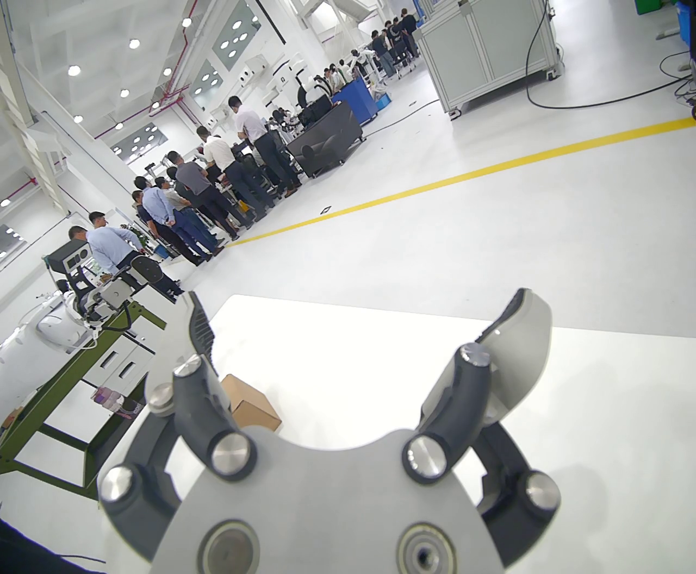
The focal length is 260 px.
Question: How far is pixel x=350, y=261 to the carton at x=249, y=403? No need to be exact.
Answer: I get 1.5 m.

Question: How far is pixel x=470, y=25 to pixel x=478, y=187? No need to be exact.
Answer: I get 1.6 m.

Question: How far is pixel x=476, y=124 to pixel x=446, y=16? No need to be exact.
Answer: I get 0.9 m.

